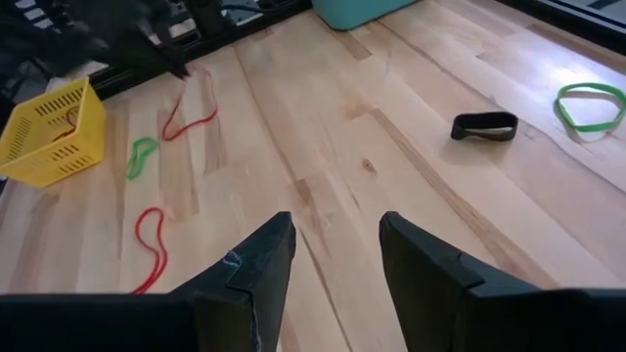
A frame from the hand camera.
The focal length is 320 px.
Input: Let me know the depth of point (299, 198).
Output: 11.9 in
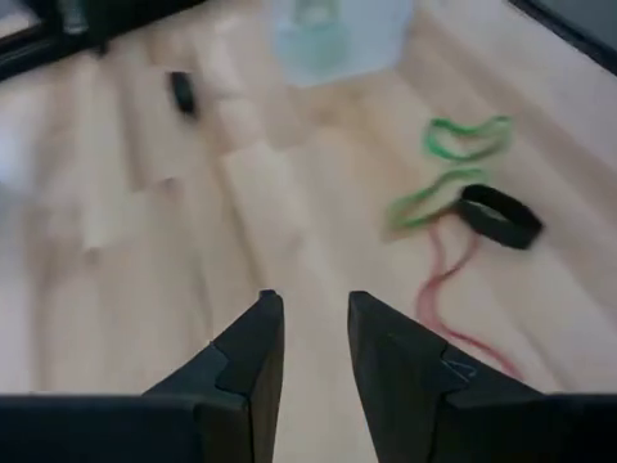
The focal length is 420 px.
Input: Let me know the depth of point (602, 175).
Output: 11.8 in
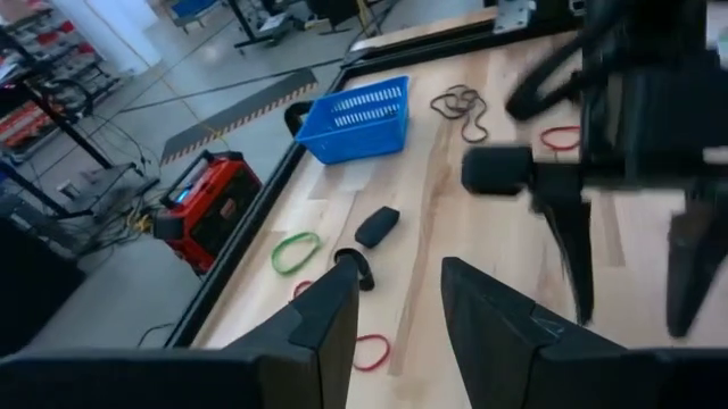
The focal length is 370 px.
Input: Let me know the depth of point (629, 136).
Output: 6.8 in
